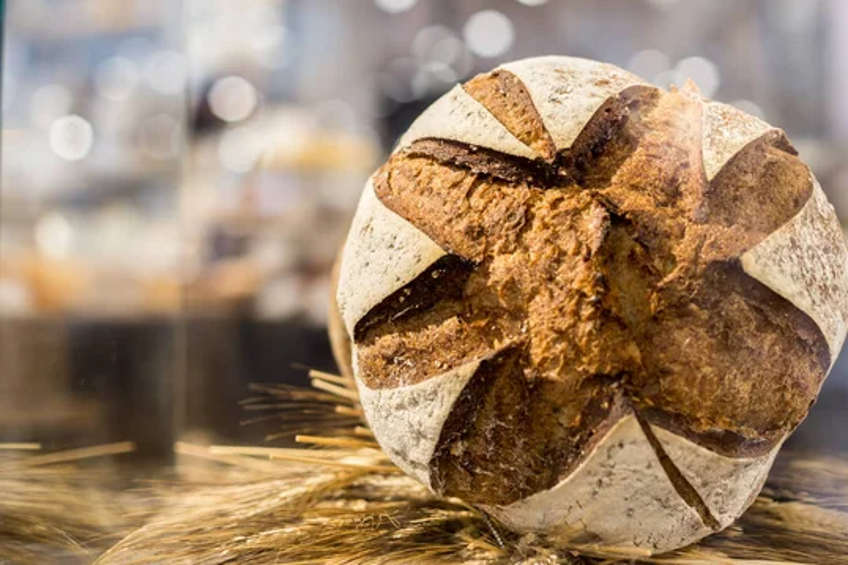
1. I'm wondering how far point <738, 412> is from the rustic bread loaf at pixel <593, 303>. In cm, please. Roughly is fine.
Close to 9 centimeters.
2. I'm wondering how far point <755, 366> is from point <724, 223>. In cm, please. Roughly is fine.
Close to 7 centimeters.
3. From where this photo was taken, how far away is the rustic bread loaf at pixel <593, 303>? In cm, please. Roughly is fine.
About 55 centimeters.
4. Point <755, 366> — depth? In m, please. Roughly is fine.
Looks like 0.56 meters.
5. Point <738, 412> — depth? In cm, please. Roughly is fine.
That's 56 centimeters.
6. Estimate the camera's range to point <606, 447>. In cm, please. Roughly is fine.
Approximately 55 centimeters.
